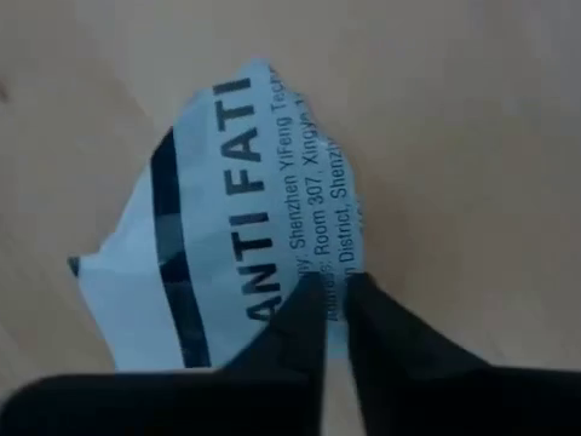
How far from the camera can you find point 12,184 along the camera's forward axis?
4.92 inches

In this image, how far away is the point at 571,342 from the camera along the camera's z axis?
10.0 cm

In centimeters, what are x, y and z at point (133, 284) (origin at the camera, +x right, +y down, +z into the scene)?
(-4.7, 2.0, 11.8)

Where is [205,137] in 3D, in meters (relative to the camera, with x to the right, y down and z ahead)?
(-0.024, -0.022, 0.108)

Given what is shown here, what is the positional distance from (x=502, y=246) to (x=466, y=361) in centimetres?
5.2

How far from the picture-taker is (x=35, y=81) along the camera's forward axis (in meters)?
0.12

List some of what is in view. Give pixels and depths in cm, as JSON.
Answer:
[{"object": "crumpled white paper", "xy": [229, 193], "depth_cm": 10.8}]

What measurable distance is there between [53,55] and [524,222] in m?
0.14

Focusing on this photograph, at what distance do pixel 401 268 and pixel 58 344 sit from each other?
0.378ft

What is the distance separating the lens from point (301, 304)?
0.264ft

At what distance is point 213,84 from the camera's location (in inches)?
4.21

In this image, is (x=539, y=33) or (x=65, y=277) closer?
(x=539, y=33)

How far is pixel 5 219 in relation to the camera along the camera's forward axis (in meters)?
0.13

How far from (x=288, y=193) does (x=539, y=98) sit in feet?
0.21

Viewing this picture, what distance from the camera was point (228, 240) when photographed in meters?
0.11

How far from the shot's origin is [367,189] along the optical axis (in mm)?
104
